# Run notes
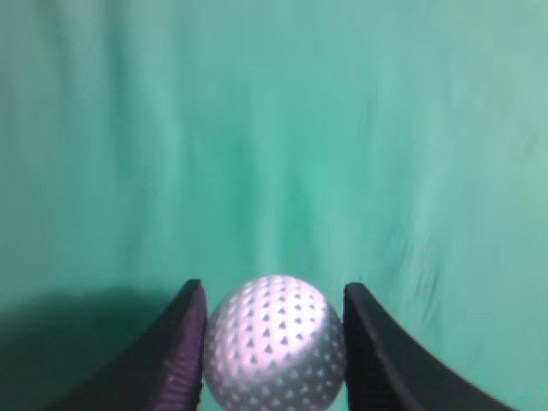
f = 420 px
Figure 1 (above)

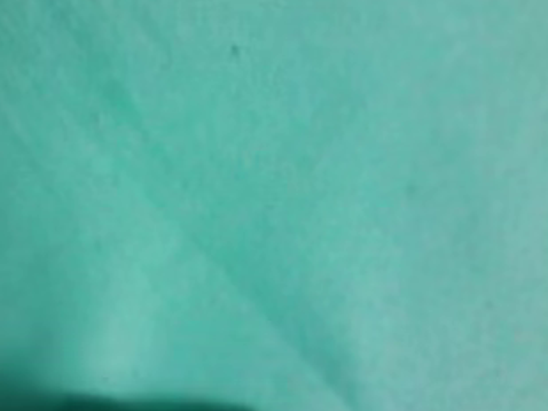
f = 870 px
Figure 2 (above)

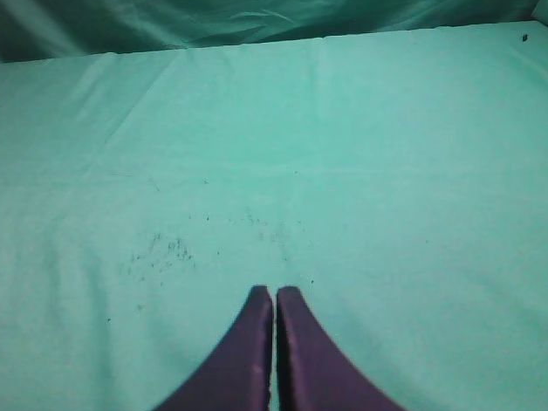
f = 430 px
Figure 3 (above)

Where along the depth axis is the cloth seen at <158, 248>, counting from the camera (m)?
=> It's about 0.344 m away.
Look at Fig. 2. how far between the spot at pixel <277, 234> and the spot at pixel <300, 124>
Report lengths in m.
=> Roughly 0.019 m.
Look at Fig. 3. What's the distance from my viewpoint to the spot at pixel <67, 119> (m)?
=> 0.553 m or so.
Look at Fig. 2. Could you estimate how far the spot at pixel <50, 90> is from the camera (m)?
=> Approximately 0.149 m.
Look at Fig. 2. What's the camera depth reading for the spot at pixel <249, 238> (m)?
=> The spot at pixel <249, 238> sits about 0.151 m away.
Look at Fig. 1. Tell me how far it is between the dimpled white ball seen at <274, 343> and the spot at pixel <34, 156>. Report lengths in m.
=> Somewhere around 0.183 m.
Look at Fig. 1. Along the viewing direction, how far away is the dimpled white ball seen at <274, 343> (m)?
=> About 0.099 m from the camera.
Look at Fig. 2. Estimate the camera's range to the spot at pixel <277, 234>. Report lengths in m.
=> Close to 0.151 m.
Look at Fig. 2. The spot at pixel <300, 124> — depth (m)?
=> 0.152 m, roughly.
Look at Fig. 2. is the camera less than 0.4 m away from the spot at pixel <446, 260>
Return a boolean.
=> True
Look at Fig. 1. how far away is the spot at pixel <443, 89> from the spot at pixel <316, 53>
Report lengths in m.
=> Looks like 0.069 m.
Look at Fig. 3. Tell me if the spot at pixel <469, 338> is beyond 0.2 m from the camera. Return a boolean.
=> True
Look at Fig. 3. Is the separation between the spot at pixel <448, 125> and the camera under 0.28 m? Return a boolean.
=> False
